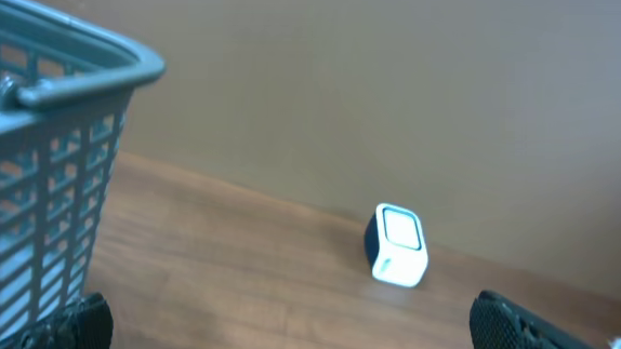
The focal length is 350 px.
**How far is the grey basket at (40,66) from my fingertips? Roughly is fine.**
Roughly 0.34 metres.

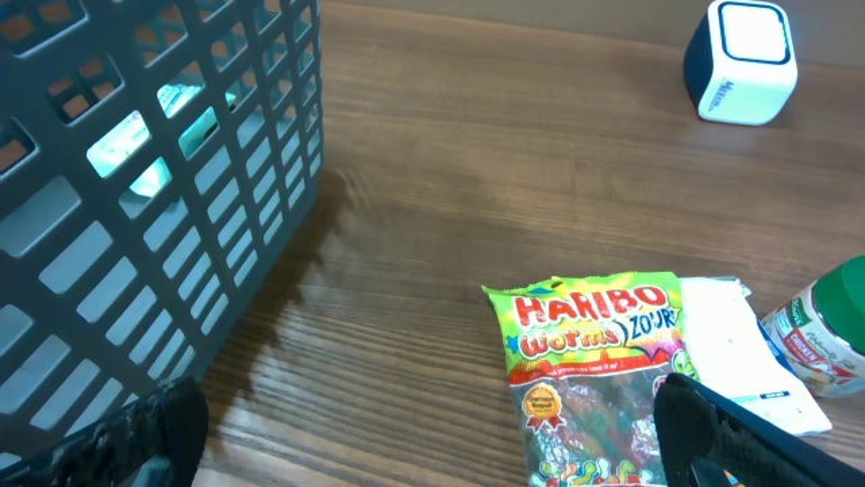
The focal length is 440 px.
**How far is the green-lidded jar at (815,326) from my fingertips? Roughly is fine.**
Roughly 0.31 metres.

